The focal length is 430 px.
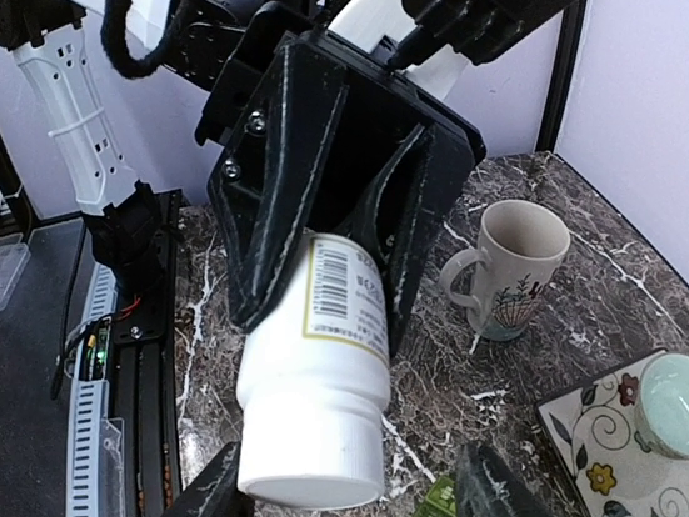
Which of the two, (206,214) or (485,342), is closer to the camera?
(485,342)

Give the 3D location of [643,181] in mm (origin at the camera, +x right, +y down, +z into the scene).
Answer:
(497, -125, 586)

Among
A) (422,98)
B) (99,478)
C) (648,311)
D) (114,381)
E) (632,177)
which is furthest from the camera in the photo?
(632,177)

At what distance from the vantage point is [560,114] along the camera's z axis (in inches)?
29.41

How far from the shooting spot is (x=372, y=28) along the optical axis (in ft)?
0.449

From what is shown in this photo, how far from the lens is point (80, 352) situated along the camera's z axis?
44.5cm

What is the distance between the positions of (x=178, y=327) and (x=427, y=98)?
425mm

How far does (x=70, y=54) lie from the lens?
1.017 ft

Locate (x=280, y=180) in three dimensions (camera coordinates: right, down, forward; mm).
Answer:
(-15, -18, 99)

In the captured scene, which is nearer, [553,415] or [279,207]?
[279,207]

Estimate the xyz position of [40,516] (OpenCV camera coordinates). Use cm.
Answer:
(-30.1, 25.7, 29.7)

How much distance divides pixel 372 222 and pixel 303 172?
2.6cm

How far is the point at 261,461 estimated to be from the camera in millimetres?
71

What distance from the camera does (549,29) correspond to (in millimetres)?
649

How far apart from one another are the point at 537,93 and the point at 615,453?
66.5 centimetres

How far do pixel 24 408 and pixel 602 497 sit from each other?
616mm

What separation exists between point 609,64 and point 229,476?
0.801 meters

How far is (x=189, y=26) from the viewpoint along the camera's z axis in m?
0.200

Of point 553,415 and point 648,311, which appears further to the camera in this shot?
point 648,311

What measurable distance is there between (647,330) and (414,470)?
1.156ft

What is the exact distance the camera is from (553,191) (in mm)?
670

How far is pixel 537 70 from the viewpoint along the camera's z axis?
0.705 m

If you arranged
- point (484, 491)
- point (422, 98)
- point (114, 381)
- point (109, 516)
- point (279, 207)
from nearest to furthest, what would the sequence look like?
1. point (484, 491)
2. point (279, 207)
3. point (422, 98)
4. point (109, 516)
5. point (114, 381)
